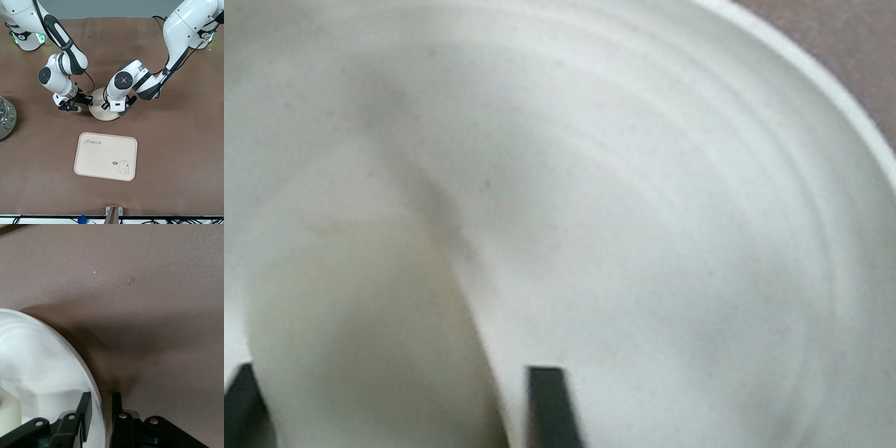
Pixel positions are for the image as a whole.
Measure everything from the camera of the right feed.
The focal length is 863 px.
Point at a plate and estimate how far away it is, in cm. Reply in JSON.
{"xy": [624, 131], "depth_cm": 16.6}
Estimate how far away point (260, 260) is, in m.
0.181
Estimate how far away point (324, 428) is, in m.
0.143
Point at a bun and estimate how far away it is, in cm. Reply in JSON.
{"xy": [378, 409], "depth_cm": 14.4}
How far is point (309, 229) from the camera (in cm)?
17.7
